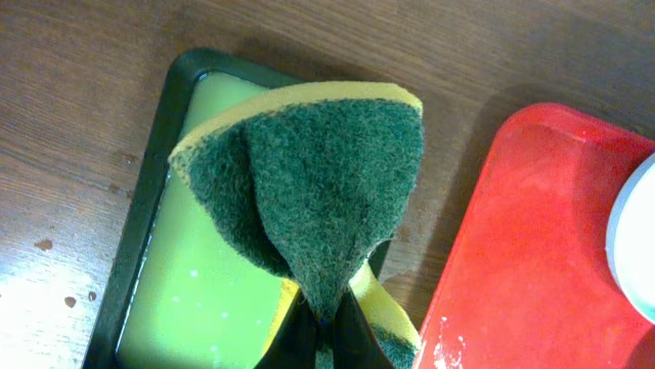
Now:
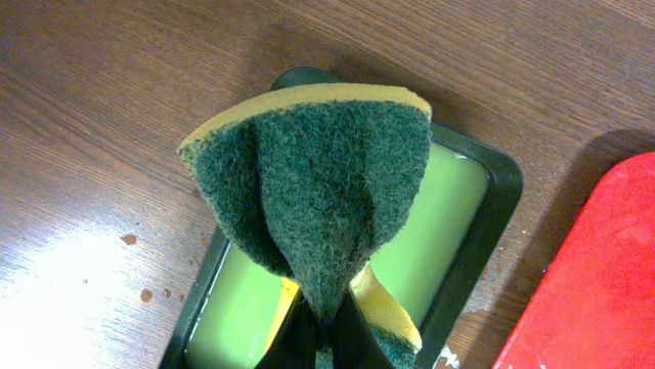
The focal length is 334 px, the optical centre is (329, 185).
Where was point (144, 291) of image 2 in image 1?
[67, 298]
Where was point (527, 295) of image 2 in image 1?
[447, 252]
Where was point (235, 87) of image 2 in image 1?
[141, 78]
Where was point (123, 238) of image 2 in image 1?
[37, 244]
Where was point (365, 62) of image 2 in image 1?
[269, 43]
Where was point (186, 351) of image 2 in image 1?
[117, 351]
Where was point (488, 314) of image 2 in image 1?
[416, 274]
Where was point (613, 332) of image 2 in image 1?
[528, 274]
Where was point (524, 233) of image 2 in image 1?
[439, 192]
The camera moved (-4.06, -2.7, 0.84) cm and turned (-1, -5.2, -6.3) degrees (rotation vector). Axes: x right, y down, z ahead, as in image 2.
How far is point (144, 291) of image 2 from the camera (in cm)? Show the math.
Same point in image 1: (67, 298)
Lens distortion: small
With the camera's turn undone = (67, 298) rotated by (1, 5.2, 6.3) degrees = (104, 259)
Shift in x = 104 - 144 = -40 px
Pixels from centre = 104 - 329 = -225 px
Depth = (focal length · move right - pixels from centre · move ahead) / shift = (334 · (-4.06) - (-225) · 0.84) / (-40) = (-1356.04 - (-189)) / (-40) = -1167.04 / (-40) = 29.2 cm
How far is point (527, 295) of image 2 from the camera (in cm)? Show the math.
Same point in image 1: (447, 252)
Lens distortion: small
With the camera's turn undone = (447, 252) rotated by (1, 5.2, 6.3) degrees = (474, 263)
Shift in x = 474 - 527 = -53 px
Pixels from centre = 474 - 329 = 145 px
Depth = (focal length · move right - pixels from centre · move ahead) / shift = (334 · (-4.06) - 145 · 0.84) / (-53) = (-1356.04 - 121.8) / (-53) = -1477.84 / (-53) = 27.9 cm
